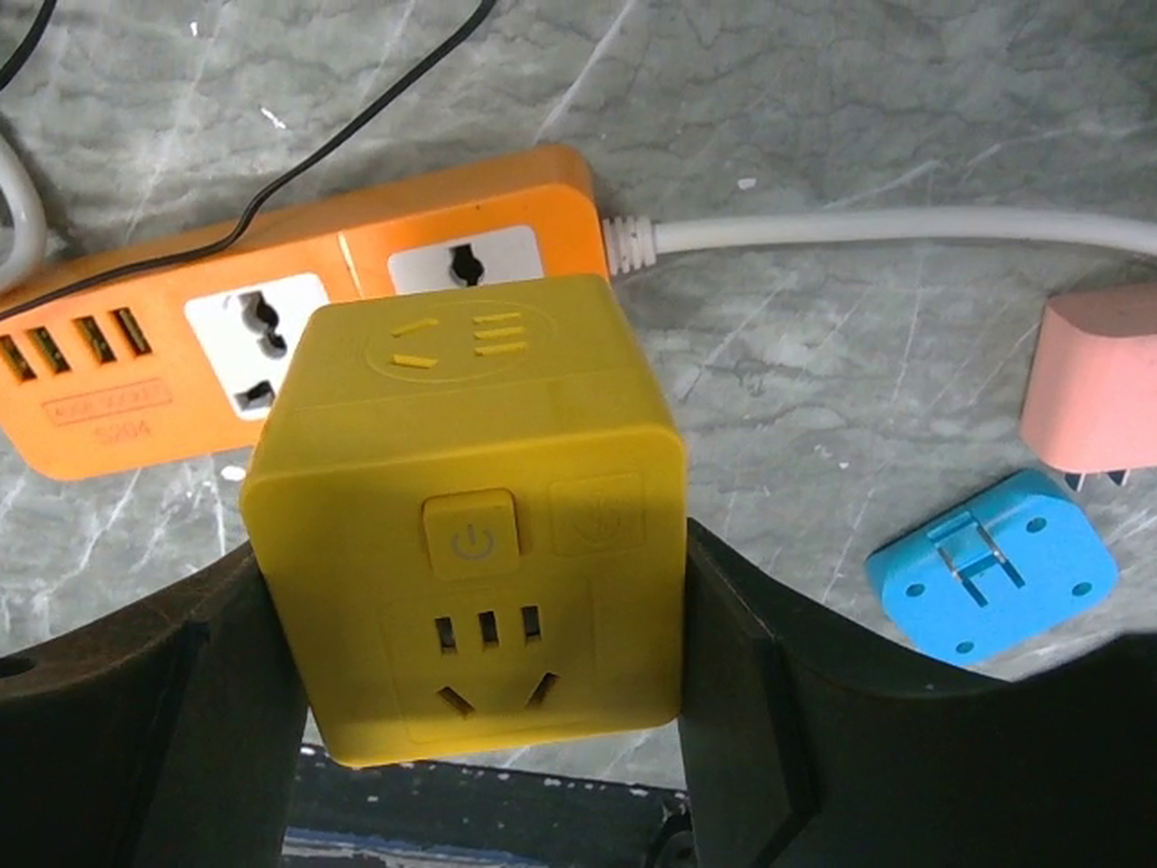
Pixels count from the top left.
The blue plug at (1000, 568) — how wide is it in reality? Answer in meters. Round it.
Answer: 0.06 m
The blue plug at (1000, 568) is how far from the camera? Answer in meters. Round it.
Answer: 0.24 m
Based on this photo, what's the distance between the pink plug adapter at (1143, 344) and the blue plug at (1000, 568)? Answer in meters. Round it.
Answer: 0.08 m
